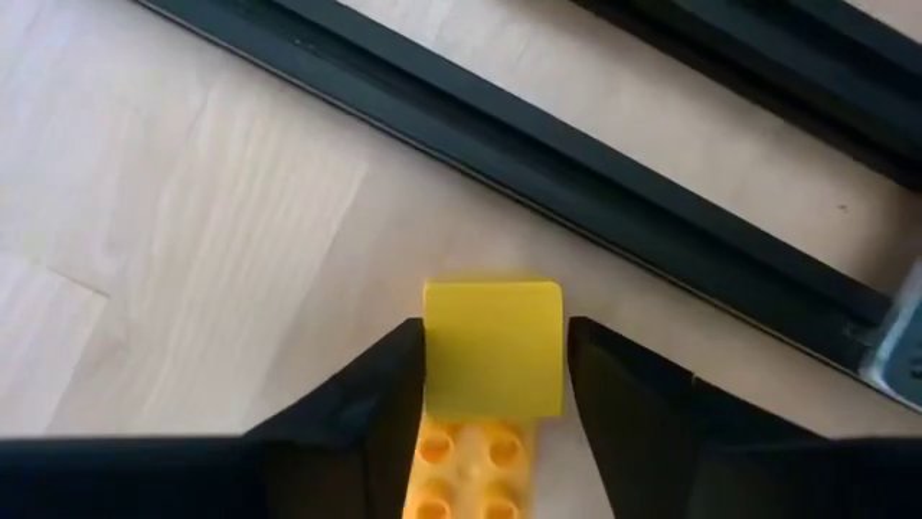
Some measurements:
**Shift the hand to face the yellow studded block @ (476, 454): how much over and up or down?
[A] left: 7 millimeters, down: 26 millimeters
[B] left: 7 millimeters, up: 26 millimeters**
A

**So how far away from us is the black frame rail @ (306, 38) in this picture?
[A] 112 millimeters
[B] 76 millimeters**
A

**You're looking through the wrist camera. How would you move to aim straight at the black frame rail @ (306, 38)?
[A] right: 48 millimeters, up: 67 millimeters
[B] right: 48 millimeters, down: 67 millimeters
[C] left: 48 millimeters, up: 67 millimeters
[D] left: 48 millimeters, down: 67 millimeters**
C

